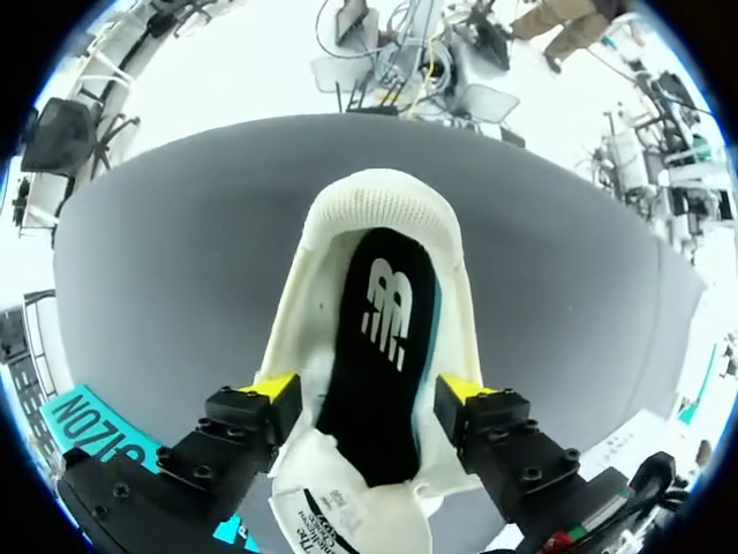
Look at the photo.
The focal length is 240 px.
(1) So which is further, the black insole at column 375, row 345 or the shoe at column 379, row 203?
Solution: The black insole.
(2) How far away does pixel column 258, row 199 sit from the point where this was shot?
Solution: Roughly 170 mm.
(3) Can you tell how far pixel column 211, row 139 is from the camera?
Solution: Roughly 163 mm.
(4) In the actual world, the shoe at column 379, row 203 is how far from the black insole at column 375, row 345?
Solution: Roughly 81 mm.
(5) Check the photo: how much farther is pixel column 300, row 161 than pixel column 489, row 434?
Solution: Roughly 113 mm.
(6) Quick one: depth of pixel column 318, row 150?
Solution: Roughly 168 mm.
